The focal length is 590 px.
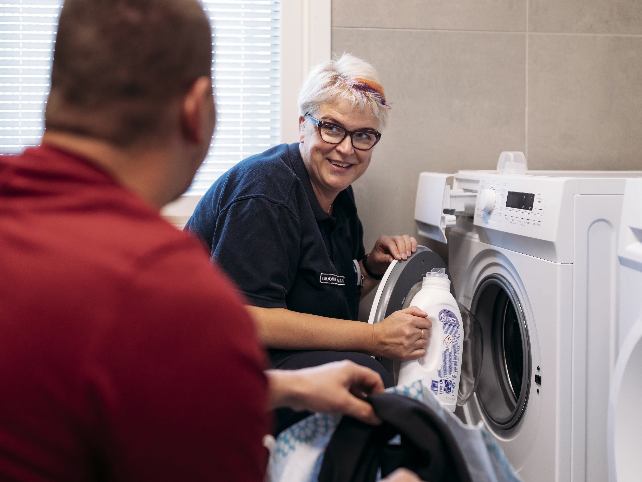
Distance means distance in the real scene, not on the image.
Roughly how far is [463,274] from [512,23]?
93cm

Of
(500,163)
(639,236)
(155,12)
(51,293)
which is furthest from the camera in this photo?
(500,163)

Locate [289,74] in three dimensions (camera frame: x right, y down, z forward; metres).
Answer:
(-0.11, -0.57, 2.02)

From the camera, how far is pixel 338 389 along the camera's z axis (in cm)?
80

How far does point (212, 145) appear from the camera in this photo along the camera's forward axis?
2035 millimetres

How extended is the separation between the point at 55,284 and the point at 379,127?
1.26 meters

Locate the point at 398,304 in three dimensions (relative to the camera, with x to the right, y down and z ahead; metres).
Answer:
(0.20, 0.17, 1.56)

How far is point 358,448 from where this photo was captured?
830mm

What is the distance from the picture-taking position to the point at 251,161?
1.45 m

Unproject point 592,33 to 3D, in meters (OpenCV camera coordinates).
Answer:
(0.95, -0.73, 2.11)

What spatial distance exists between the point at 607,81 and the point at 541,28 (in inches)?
12.1

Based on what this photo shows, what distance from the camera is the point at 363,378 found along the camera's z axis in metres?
0.84

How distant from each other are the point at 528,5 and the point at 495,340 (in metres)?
1.19

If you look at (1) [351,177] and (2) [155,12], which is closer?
(2) [155,12]

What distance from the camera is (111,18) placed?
1.67ft

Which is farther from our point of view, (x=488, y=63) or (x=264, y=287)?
(x=488, y=63)

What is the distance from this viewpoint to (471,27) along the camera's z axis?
6.76ft

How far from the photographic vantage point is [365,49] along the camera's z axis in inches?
79.2

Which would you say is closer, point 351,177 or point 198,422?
point 198,422

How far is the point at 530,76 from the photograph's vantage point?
6.91ft

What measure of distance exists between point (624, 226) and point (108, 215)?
105cm

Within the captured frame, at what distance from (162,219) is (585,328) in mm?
1099

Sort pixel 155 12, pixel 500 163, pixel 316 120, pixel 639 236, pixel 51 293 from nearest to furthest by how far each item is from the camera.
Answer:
pixel 51 293 < pixel 155 12 < pixel 639 236 < pixel 316 120 < pixel 500 163
